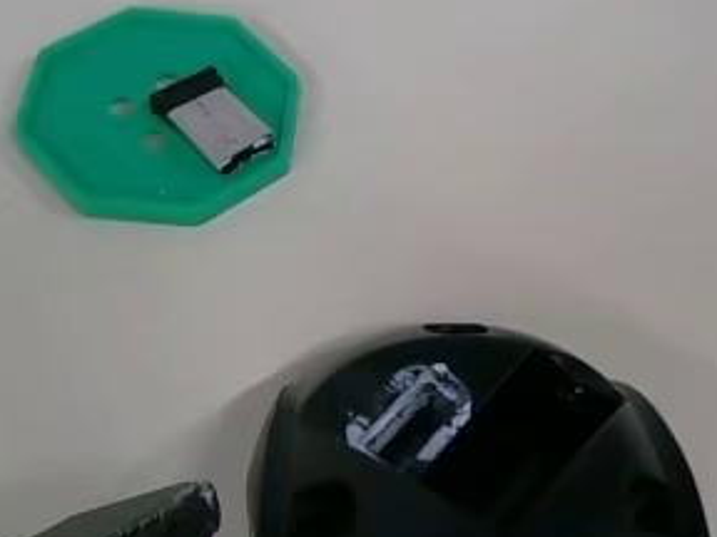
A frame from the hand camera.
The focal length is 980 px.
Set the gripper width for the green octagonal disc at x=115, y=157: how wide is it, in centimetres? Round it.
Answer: About 5 centimetres
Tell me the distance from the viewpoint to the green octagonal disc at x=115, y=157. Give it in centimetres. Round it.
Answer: About 17 centimetres
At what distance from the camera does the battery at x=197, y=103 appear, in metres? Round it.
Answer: About 0.17 metres
